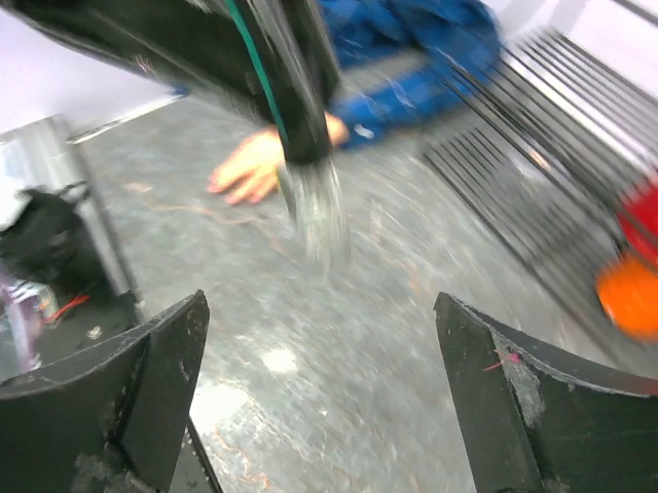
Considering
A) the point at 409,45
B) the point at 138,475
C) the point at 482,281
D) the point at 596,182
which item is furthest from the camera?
the point at 409,45

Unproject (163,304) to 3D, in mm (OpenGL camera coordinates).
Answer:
(-200, -70, -491)

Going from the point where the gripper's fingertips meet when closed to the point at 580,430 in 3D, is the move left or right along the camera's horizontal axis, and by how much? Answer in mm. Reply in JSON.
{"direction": "right", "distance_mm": 45}

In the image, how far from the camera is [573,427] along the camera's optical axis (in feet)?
0.228

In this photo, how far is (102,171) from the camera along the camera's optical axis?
0.593 meters

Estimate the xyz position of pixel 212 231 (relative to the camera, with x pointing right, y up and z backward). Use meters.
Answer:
(-0.155, 0.021, -0.542)

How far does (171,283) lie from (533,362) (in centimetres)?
48.3

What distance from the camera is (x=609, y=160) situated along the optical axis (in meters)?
0.599

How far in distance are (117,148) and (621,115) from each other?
2.519 feet

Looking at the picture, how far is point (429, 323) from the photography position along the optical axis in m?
0.480

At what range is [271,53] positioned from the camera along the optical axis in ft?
0.320

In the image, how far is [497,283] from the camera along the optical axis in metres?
0.504

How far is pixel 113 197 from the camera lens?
569mm

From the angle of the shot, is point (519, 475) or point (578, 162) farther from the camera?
point (578, 162)

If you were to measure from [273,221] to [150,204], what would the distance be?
0.178 meters

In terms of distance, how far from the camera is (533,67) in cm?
69.3

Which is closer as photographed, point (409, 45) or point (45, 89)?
point (45, 89)

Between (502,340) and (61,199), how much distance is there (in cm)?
45.0

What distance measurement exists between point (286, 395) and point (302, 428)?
38 mm

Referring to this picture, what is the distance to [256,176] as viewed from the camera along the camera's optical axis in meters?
0.558

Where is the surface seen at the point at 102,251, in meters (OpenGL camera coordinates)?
(-0.293, -0.005, -0.520)

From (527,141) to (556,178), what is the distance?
75 millimetres

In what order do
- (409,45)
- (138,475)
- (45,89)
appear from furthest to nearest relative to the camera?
1. (409,45)
2. (45,89)
3. (138,475)

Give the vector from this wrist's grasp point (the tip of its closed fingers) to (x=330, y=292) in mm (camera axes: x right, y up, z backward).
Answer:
(6, -35, -350)

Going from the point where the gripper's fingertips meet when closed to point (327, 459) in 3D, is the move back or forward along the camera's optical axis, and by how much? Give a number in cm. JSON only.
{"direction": "forward", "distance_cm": 26.0}

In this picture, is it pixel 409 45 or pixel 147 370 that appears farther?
pixel 409 45

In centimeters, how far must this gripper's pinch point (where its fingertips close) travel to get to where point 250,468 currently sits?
33.7
